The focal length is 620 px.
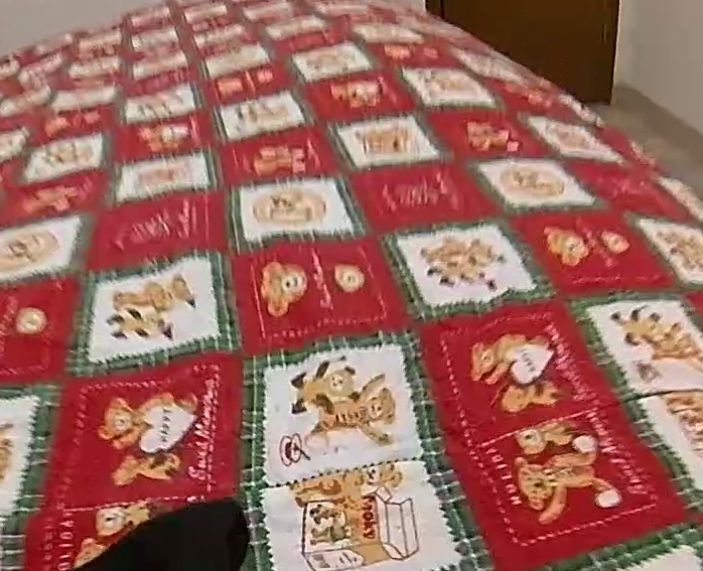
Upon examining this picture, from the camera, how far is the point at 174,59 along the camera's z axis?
0.798 metres

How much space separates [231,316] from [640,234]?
304 millimetres

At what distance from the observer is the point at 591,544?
0.224m

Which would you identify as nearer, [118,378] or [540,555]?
[540,555]

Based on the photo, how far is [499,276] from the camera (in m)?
0.376

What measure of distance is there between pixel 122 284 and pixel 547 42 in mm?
2398

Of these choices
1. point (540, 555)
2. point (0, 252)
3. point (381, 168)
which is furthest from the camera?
point (381, 168)

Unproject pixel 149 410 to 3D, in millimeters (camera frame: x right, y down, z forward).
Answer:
(-99, 61, 288)

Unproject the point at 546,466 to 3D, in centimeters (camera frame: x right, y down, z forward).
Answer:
(9.0, 7.5, 26.1)

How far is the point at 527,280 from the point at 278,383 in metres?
0.169

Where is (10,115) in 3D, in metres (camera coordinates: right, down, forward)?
(-0.416, -0.243, 0.695)

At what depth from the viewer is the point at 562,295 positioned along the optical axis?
1.185 feet

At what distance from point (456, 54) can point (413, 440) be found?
58.4 centimetres

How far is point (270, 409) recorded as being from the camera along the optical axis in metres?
0.290

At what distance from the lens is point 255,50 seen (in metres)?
0.758

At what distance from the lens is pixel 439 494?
0.823 ft

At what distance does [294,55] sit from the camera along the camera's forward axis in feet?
2.337

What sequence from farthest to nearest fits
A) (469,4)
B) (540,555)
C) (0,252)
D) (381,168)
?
(469,4)
(381,168)
(0,252)
(540,555)

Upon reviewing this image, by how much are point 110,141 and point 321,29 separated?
36.5cm

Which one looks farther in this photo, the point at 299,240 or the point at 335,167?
the point at 335,167

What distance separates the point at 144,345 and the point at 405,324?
14.4 cm

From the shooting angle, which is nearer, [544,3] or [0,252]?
[0,252]

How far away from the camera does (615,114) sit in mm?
2425
